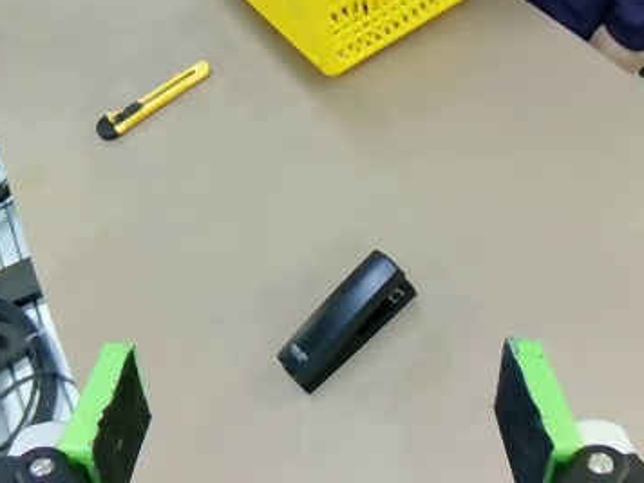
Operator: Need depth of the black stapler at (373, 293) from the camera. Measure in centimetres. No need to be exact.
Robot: Its depth is about 47 cm.
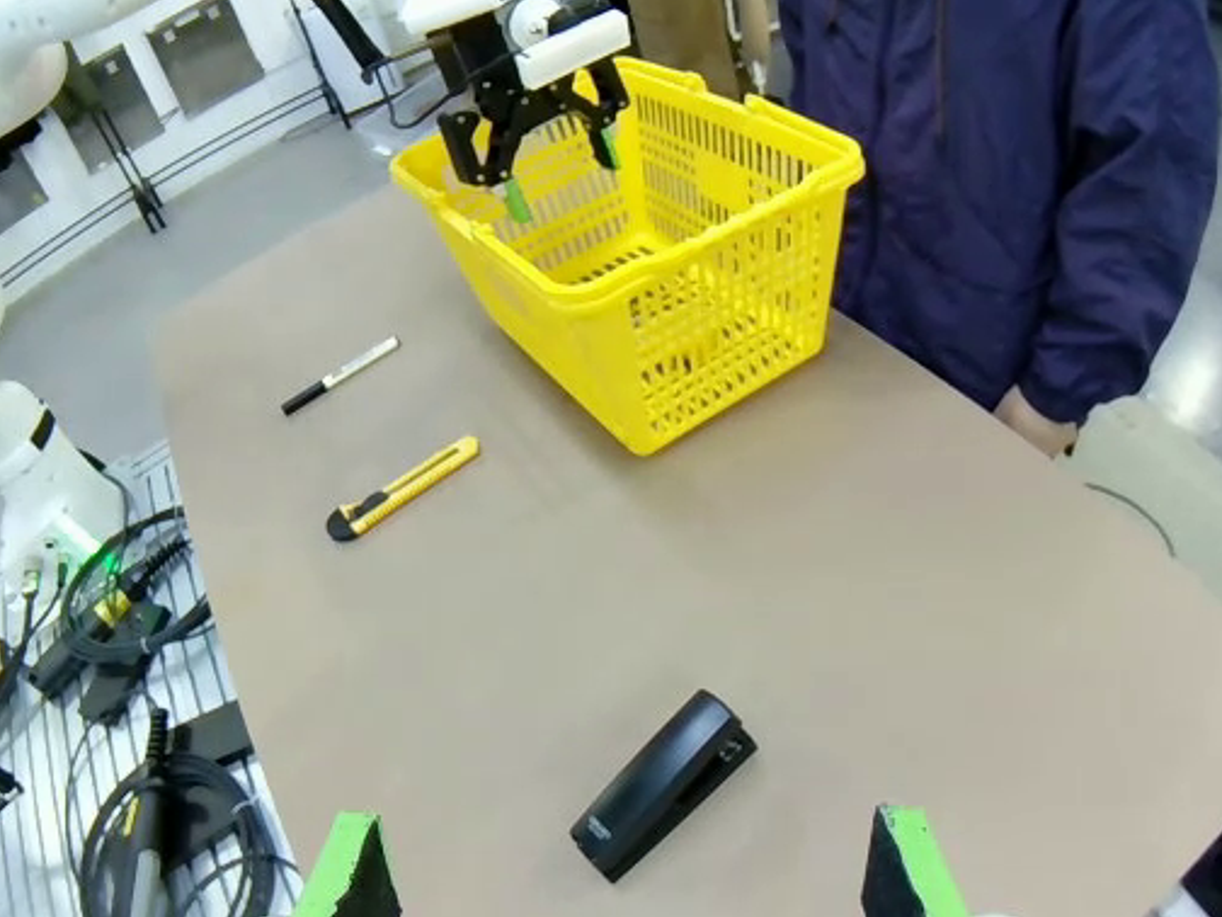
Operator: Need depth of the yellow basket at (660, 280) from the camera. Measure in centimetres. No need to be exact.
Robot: Its depth is about 54 cm.
